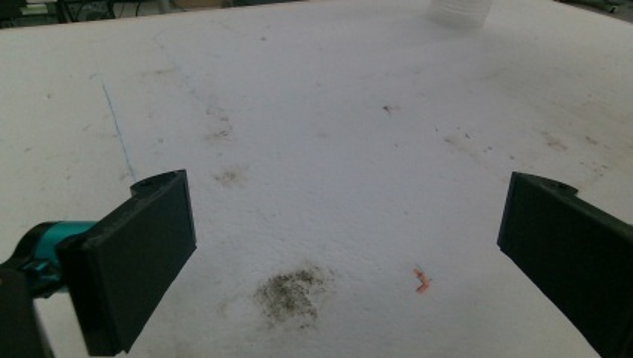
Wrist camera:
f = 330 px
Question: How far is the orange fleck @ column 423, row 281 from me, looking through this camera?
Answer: around 13.7 centimeters

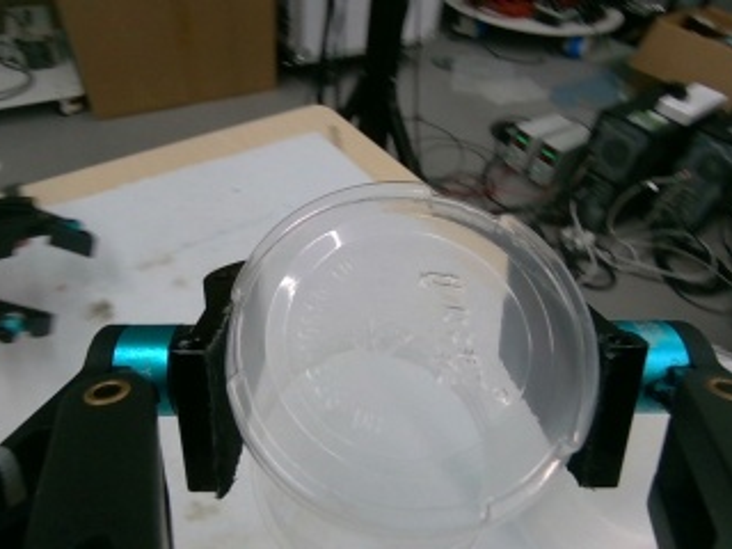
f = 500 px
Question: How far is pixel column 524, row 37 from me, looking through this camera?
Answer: around 276.6 centimeters

